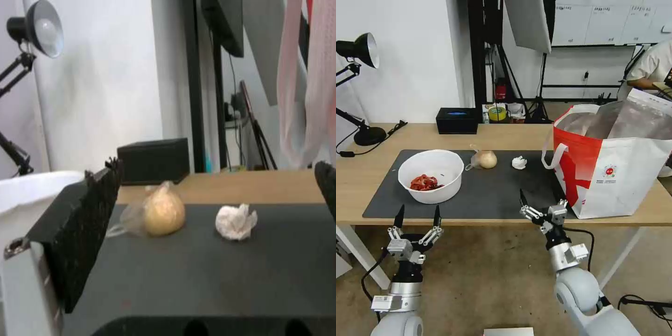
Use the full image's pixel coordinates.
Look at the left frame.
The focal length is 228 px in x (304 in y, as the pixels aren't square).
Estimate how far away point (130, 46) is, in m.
0.78
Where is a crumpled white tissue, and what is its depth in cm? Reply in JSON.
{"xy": [236, 222], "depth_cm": 34.8}
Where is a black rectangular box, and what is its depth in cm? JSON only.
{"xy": [154, 160], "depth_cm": 66.9}
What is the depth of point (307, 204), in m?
0.44
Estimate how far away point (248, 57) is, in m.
2.56
